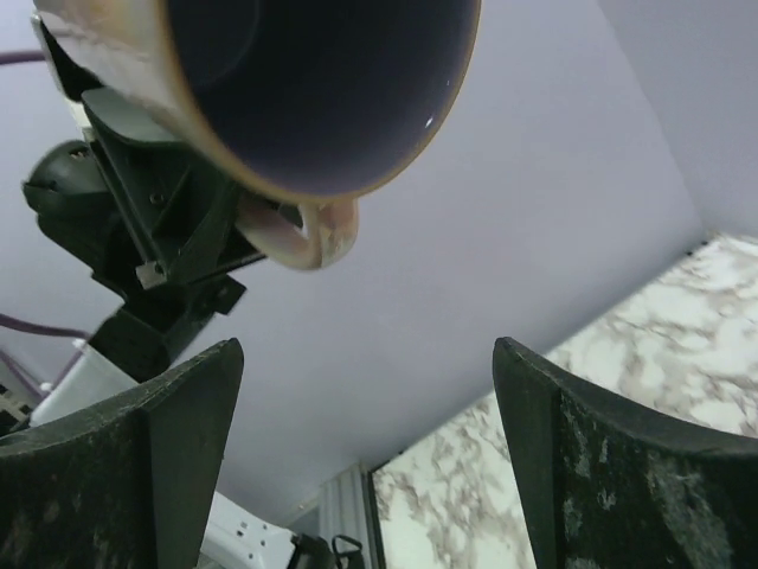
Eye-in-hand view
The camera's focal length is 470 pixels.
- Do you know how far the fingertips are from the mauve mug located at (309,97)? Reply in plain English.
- The mauve mug located at (309,97) sits 9.1 cm from the gripper's fingertips.
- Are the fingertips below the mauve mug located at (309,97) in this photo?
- Yes.
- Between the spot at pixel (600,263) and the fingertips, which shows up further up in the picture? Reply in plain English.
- The spot at pixel (600,263) is further up in the picture.
